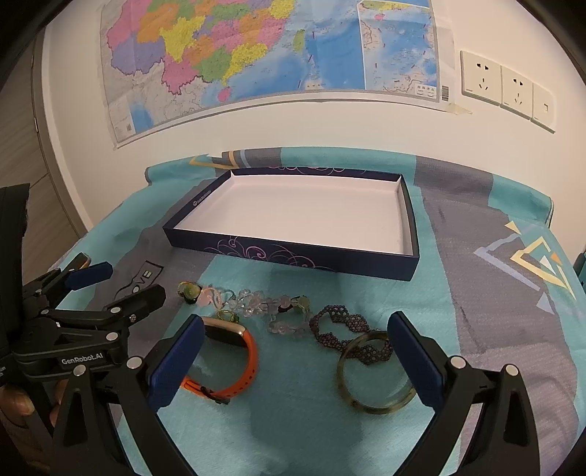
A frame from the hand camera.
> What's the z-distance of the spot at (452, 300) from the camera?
approximately 16.7 cm
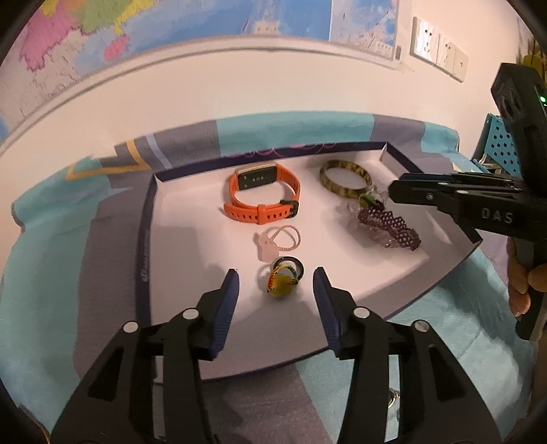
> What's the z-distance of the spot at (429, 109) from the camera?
approximately 33.2 cm
